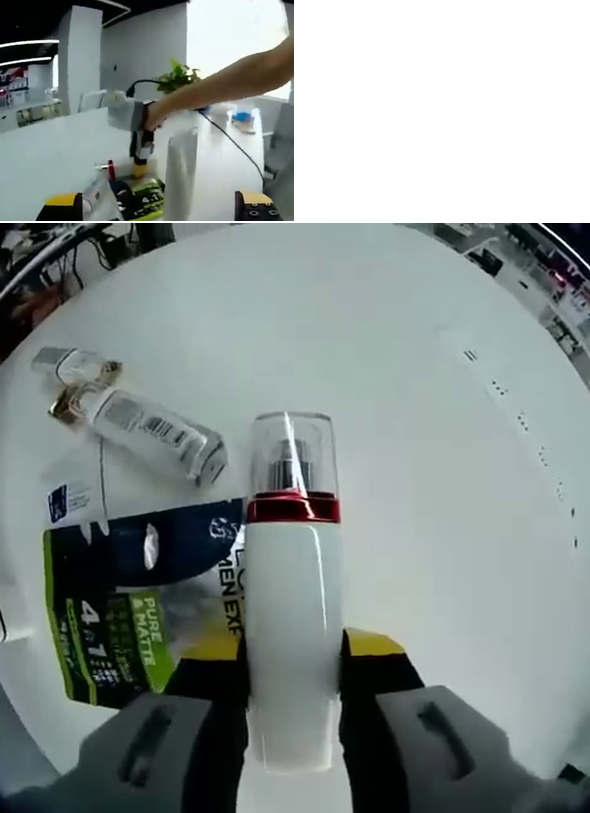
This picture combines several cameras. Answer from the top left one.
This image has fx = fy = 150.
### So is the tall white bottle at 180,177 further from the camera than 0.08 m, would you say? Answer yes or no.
Yes.

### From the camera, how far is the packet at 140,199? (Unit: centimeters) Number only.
26.6

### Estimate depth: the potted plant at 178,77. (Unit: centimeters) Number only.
105.2

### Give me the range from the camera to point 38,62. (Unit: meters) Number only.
4.211

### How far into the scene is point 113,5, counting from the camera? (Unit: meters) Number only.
2.470

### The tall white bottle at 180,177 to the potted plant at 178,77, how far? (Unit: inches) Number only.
38.9

